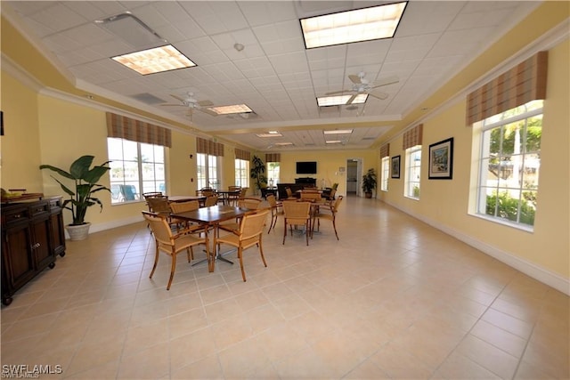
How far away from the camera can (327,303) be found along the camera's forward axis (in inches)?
79.2

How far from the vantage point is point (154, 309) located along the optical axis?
1923mm

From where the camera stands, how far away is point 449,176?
4.23 meters

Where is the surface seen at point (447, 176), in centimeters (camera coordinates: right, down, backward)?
(340, -28, -429)

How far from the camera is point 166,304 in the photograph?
1.99 metres

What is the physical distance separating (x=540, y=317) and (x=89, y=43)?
5657 millimetres

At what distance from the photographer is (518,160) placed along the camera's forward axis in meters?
2.85

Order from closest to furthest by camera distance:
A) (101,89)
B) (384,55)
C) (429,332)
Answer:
1. (429,332)
2. (384,55)
3. (101,89)

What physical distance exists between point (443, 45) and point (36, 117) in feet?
21.3

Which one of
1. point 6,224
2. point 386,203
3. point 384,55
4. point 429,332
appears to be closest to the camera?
point 429,332

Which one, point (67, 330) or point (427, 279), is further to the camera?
point (427, 279)

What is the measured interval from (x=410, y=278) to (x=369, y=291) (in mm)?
649

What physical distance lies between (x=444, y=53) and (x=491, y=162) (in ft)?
6.32

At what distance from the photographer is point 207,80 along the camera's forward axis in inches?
145

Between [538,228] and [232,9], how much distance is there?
426cm

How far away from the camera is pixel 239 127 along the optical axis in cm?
680

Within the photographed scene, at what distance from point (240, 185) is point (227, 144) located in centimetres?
249

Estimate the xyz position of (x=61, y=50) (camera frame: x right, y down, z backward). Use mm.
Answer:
(-3015, -1882, -2762)

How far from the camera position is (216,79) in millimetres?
3646

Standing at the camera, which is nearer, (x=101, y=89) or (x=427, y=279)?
(x=427, y=279)

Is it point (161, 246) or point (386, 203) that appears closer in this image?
point (161, 246)

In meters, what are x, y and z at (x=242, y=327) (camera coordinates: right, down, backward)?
(-0.35, 1.14, -1.70)

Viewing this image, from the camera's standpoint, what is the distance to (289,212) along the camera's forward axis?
149 inches
